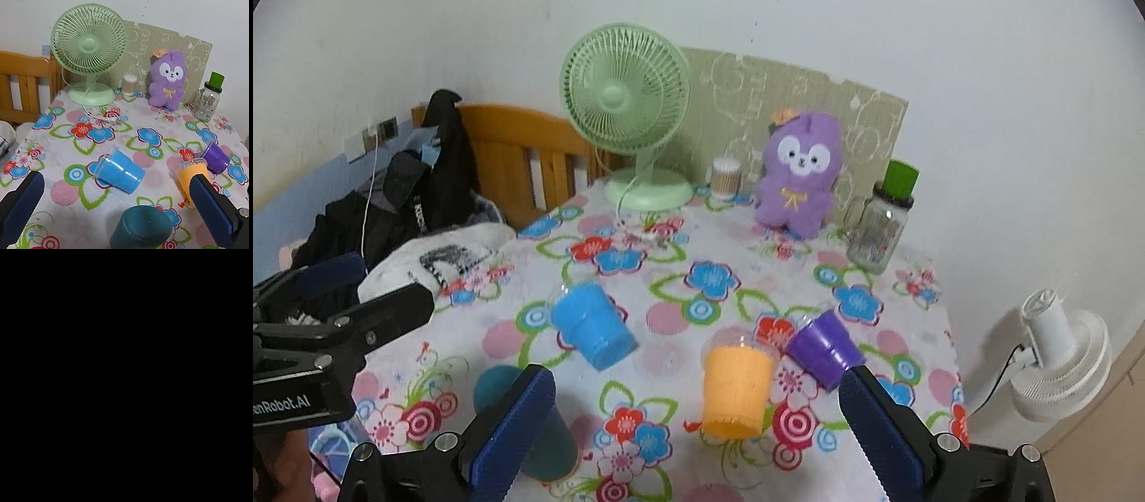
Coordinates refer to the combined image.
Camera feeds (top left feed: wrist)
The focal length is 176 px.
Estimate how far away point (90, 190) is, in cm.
32.2
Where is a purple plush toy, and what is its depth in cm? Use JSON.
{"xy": [167, 78], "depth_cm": 59.8}
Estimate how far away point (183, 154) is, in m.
0.448
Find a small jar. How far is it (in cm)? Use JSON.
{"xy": [129, 84], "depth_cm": 66.6}
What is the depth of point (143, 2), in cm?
53.1
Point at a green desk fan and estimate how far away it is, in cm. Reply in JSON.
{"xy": [90, 51], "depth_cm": 44.4}
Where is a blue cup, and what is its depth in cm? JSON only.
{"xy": [120, 174], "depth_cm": 30.6}
